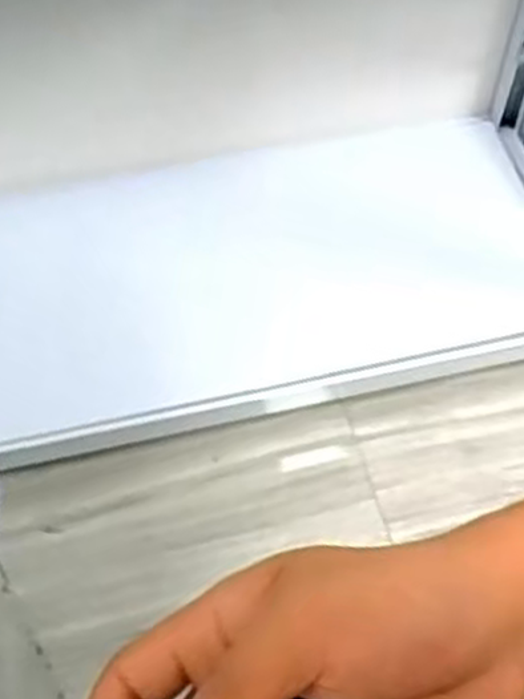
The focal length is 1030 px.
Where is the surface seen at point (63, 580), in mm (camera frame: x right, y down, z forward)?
(-249, 288, 1332)

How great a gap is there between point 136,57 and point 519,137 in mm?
646

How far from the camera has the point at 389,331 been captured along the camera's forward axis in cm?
170.7

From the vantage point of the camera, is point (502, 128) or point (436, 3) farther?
point (502, 128)

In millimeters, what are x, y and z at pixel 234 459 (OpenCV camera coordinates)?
(-36, 148, 1427)

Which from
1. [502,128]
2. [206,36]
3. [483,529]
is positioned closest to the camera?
[483,529]

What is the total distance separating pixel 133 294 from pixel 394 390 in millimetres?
440

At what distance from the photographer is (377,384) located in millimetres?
1461

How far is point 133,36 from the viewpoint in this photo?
130.9cm

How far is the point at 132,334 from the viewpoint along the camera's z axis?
5.431 ft

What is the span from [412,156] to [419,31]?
240 mm

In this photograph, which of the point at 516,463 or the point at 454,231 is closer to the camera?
the point at 516,463

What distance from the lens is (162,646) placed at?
313mm

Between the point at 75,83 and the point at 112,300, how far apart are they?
1.216ft

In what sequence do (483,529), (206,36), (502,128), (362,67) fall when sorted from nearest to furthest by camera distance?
(483,529), (206,36), (362,67), (502,128)

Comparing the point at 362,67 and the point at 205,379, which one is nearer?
the point at 362,67

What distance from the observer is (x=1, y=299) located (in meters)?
1.55

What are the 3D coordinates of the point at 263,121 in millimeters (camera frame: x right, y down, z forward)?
(3, -344, 1532)

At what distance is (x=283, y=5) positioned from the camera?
1.31 m

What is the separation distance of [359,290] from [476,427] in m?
0.32

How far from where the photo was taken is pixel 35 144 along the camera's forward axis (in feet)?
4.83

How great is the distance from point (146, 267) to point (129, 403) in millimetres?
239

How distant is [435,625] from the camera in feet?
0.92
